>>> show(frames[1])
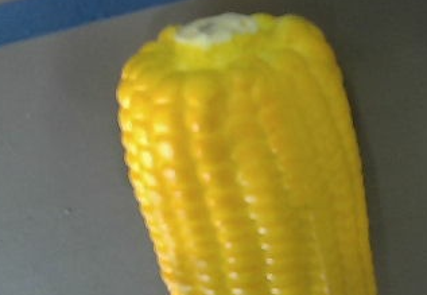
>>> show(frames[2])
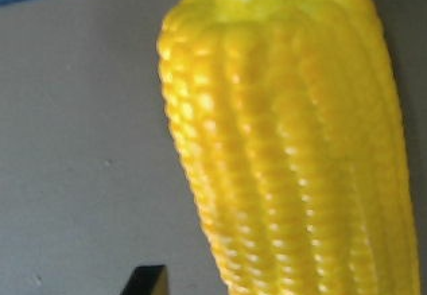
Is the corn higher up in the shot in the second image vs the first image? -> yes
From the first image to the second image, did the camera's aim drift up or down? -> down
